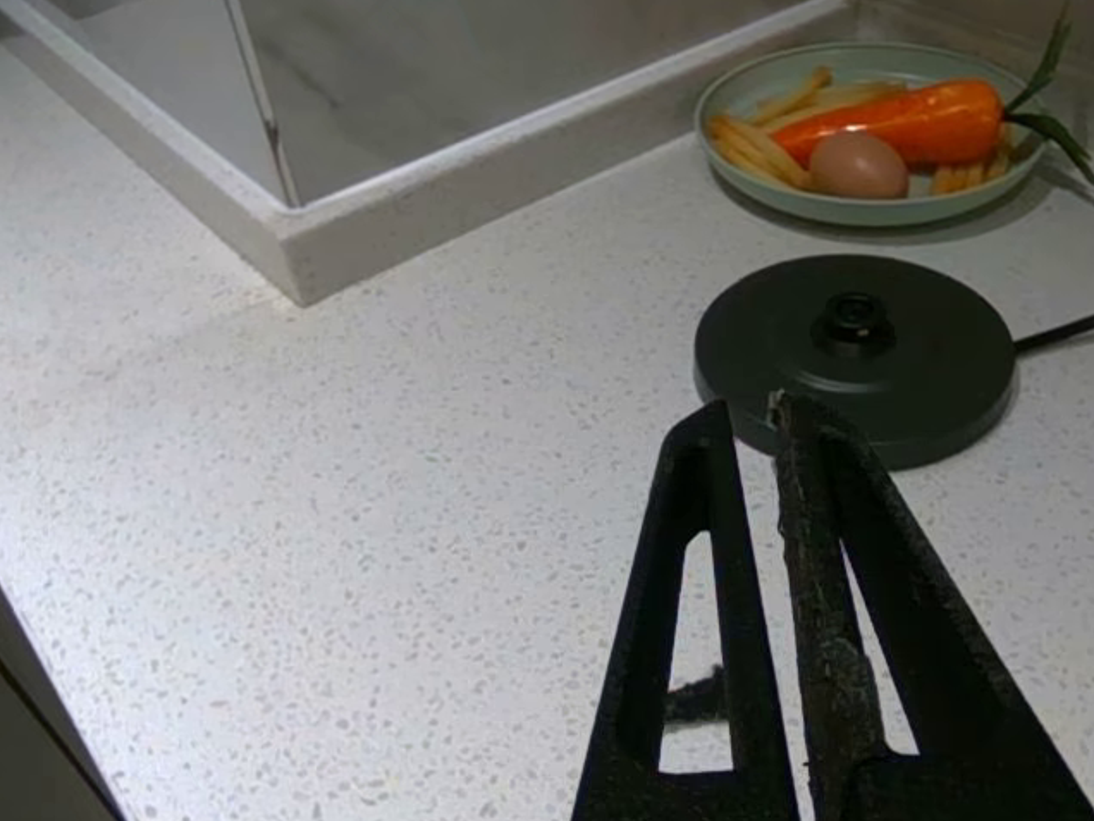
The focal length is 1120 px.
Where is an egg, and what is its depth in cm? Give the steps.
Pixel: (860, 169)
Edge pixels: (811, 160), (907, 169)
Span in the image = sqrt((907 - 811)**2 + (169 - 160)**2) = 96 px
Physical span ~ 4.9 cm
Depth = focal length * physical span / span in the image = 1120 * 4.9 / 96 = 57.2 cm
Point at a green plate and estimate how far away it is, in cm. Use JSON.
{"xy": [869, 61], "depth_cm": 65.5}
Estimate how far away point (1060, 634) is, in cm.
38.5
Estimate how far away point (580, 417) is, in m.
0.482
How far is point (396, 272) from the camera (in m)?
0.571
